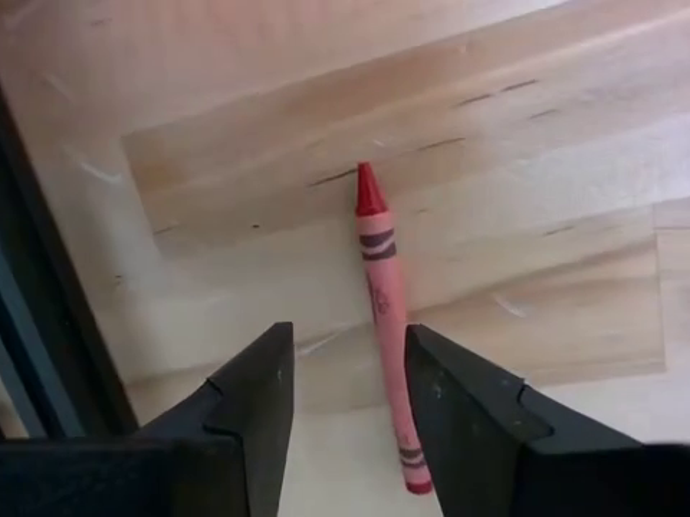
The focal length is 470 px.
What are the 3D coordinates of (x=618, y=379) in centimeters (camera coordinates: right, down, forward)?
(7.1, 3.2, 12.6)

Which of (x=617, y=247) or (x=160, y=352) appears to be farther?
(x=160, y=352)

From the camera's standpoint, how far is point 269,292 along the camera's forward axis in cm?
13.2

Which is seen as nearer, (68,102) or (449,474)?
(449,474)

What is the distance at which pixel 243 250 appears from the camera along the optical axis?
0.128m

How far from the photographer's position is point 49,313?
0.419 ft

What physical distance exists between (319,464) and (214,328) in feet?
0.184

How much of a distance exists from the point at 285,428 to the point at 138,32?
101 mm

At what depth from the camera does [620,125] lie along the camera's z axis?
10.7cm

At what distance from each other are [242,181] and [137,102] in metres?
0.035

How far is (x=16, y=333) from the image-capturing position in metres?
0.127

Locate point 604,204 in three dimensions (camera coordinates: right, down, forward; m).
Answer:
(0.060, -0.013, 0.113)

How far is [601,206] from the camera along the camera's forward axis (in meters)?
0.113

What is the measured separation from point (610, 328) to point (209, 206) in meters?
0.109

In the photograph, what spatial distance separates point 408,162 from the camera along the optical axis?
0.379ft

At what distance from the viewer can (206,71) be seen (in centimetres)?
11.4

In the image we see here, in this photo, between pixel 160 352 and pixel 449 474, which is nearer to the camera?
pixel 449 474

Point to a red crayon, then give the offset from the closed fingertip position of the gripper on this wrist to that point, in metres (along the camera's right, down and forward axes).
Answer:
(384, 319), offset (0.009, -0.004, 0.016)
